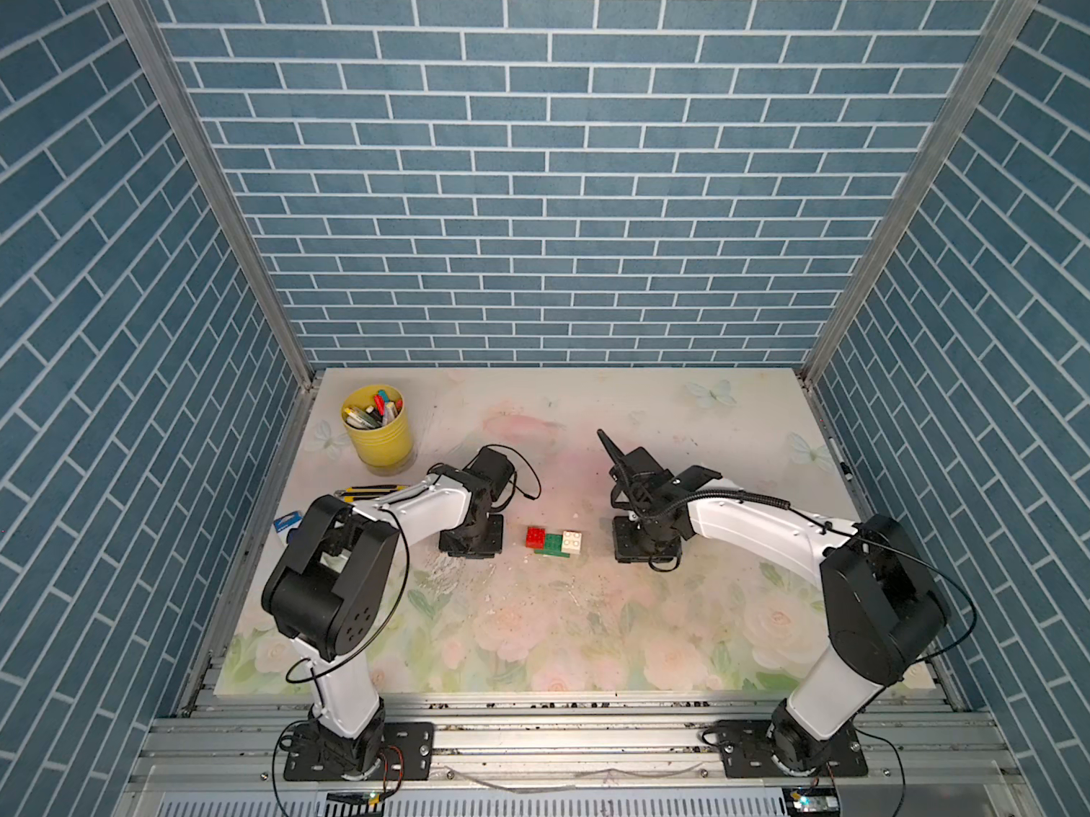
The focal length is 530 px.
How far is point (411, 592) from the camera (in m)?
0.902
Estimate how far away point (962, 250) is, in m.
0.841
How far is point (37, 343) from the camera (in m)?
0.594
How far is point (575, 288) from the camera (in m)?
1.092
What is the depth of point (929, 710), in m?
0.823
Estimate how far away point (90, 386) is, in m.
0.661
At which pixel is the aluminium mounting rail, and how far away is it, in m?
(507, 767), 0.745 m
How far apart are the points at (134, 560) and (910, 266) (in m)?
1.334
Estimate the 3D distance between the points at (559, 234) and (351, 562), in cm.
72.5
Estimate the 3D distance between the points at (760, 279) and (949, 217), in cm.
31.0
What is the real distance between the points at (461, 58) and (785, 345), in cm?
88.9
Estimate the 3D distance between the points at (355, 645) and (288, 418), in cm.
82.6
